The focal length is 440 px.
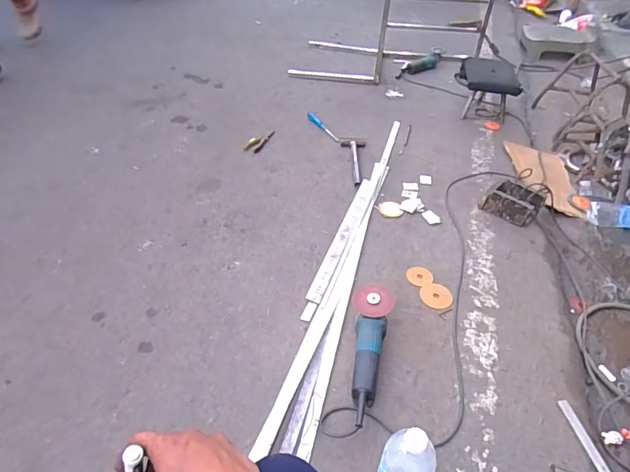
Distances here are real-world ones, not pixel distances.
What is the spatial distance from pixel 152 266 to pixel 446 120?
1273 millimetres

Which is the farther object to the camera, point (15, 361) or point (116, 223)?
point (116, 223)

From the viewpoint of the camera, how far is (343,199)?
1397mm

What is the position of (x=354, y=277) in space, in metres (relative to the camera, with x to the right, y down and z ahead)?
(0.104, 0.109, 1.166)

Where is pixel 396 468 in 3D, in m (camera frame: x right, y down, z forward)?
(0.118, 0.339, 0.637)

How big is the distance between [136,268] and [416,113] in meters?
1.25

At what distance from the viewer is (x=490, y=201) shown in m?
1.35

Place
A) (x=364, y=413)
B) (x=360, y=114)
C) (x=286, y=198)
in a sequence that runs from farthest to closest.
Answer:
1. (x=360, y=114)
2. (x=286, y=198)
3. (x=364, y=413)

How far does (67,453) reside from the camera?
813 millimetres

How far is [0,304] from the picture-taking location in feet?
3.36

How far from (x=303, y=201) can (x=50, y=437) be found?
87.4 centimetres

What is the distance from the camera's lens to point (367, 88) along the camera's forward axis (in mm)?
1954

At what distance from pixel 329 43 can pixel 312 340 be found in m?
1.76

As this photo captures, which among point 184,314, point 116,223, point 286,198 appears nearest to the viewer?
point 184,314

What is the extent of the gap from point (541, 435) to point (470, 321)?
0.924 ft

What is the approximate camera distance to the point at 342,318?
106.5 centimetres

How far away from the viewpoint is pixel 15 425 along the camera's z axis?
83.9 cm

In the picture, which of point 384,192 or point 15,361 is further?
point 384,192

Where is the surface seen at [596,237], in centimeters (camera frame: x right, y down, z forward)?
(90.7, 0.5, 139.5)

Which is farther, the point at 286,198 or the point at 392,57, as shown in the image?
the point at 392,57

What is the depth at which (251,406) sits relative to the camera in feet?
2.95

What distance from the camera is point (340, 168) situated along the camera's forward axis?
1.51 metres

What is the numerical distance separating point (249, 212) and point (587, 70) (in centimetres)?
197.2
